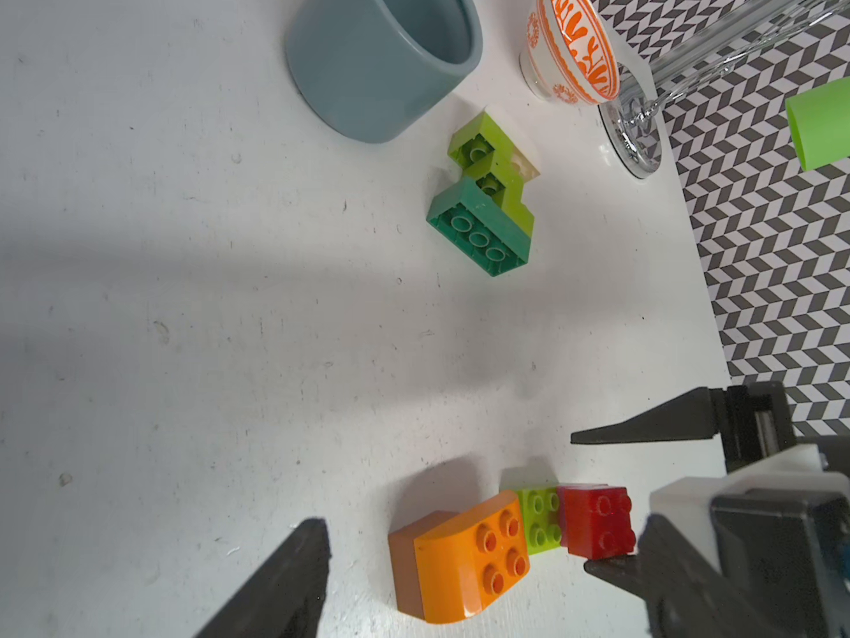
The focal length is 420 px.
Query: how do i move the hand so it points straight at the orange brick located at [470, 554], left/right and up/down
A. right by 3 millimetres, up by 95 millimetres B. right by 3 millimetres, down by 95 millimetres
Result: B.
Query: How much more must the gripper move forward for its fingers to be level with the lime green brick located at [538, 501]?
A. 54 millimetres B. 96 millimetres
Result: B.
Query: If the gripper were to line up with the lime green brick located at [538, 501], would it shift left or right?
A. right B. left
Result: A.
Query: how far till the fingertips are even with the orange brick located at [470, 554]
A. 55 millimetres B. 110 millimetres
Result: A.
